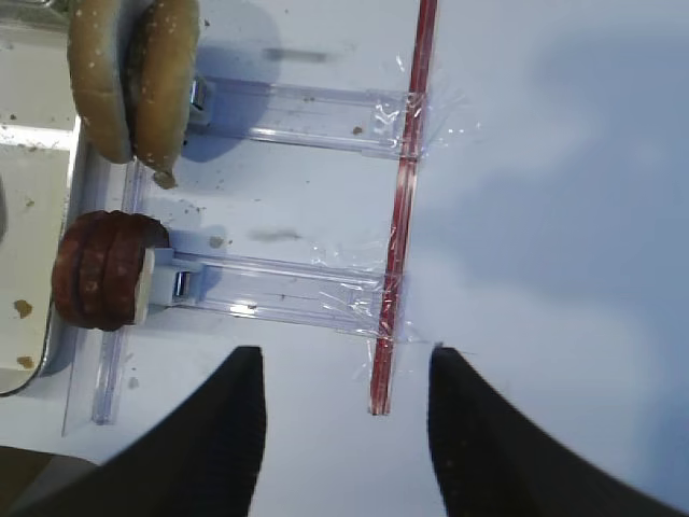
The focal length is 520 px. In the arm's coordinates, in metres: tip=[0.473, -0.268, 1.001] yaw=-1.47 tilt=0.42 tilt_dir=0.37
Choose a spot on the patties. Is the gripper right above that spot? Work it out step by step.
Patties: pixel (102, 270)
Going straight down, the gripper lands at: (381, 293)
Error right in the picture ≈ -0.138 m
Error up in the picture ≈ 0.014 m
Picture right, in the arm's axes = (cos(yaw), sin(yaw)) = (cos(-1.47), sin(-1.47)) = (0.101, -0.995)
Picture up, in the arm's axes = (-sin(yaw), cos(yaw)) = (0.995, 0.101)
Move = error right × picture right + error up × picture up = -0.138 × (0.101, -0.995) + 0.014 × (0.995, 0.101) = (0.000, 0.139) m
Goal = tip + move = (0.473, -0.268) + (0.000, 0.139) = (0.473, -0.129) m
Length of the move = √(0.000² + 0.139²) = 0.139 m
Lined up (within 0.02 m)? 0.139 ≥ 0.02, so no
